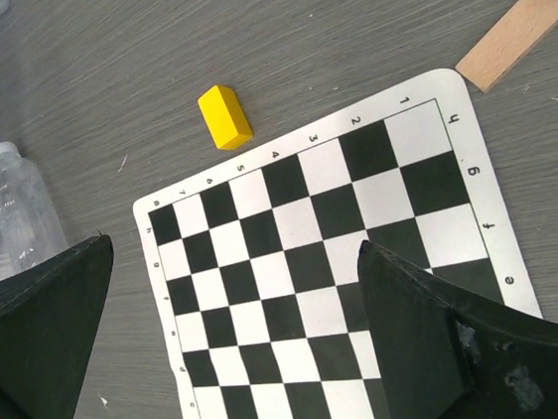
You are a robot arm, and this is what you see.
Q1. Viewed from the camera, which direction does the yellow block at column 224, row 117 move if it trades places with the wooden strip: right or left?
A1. right

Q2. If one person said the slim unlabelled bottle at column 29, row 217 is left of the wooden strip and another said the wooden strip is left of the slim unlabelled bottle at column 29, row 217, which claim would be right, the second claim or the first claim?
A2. the first claim

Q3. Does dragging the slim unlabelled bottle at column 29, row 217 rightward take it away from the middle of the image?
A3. no

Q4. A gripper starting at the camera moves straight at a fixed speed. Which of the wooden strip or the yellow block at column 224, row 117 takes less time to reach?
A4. the wooden strip

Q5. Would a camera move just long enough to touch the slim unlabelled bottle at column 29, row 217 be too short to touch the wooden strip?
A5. no

